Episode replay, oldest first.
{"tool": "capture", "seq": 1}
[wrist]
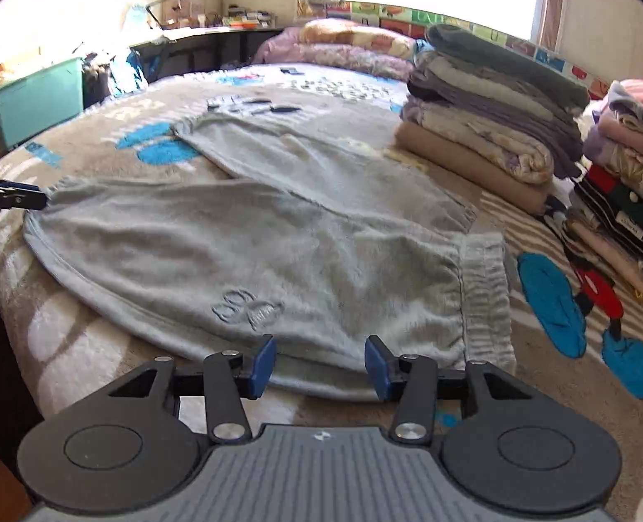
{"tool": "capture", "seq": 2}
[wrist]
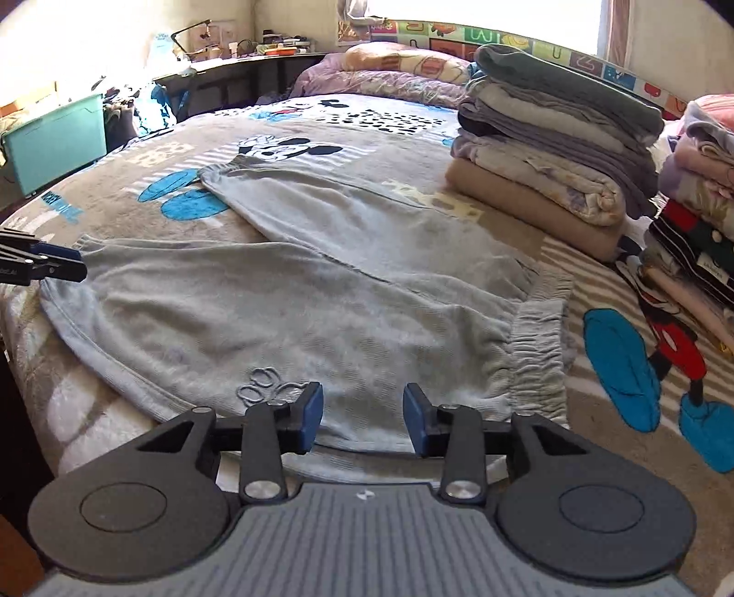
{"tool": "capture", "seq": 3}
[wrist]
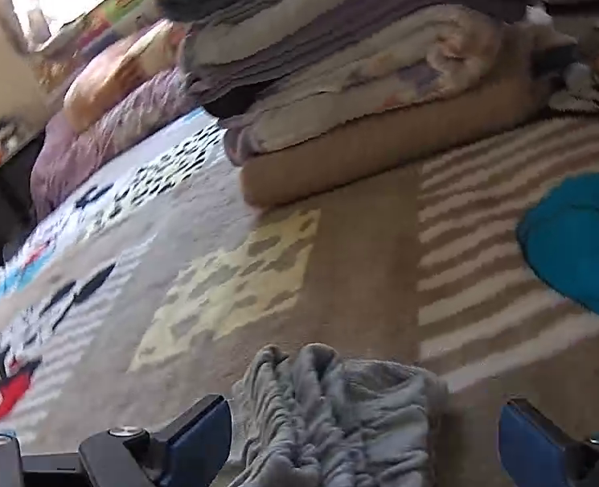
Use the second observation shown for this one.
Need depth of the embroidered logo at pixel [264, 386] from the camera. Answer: Maybe 7.5 inches.
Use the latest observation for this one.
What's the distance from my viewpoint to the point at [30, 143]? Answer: Depth: 79.6 inches.
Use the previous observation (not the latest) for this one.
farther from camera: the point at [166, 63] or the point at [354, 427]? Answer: The point at [166, 63].
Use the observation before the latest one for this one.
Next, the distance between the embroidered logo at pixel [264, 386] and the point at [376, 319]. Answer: Roughly 3.3 inches.
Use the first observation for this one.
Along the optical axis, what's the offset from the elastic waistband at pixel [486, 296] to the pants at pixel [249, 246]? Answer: The pants at pixel [249, 246] is 1.8 inches farther back.
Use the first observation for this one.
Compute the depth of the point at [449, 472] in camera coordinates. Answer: 1.7 inches from the camera.
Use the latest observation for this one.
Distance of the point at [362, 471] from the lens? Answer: 6.8 inches.
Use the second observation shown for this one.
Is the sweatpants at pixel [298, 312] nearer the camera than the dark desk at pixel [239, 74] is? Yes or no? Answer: yes
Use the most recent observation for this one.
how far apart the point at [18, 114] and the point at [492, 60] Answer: roughly 83.5 inches
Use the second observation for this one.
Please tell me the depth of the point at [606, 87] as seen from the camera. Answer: I'd say 9.9 inches.
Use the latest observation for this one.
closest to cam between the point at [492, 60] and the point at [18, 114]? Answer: It looks like the point at [492, 60] is nearer.
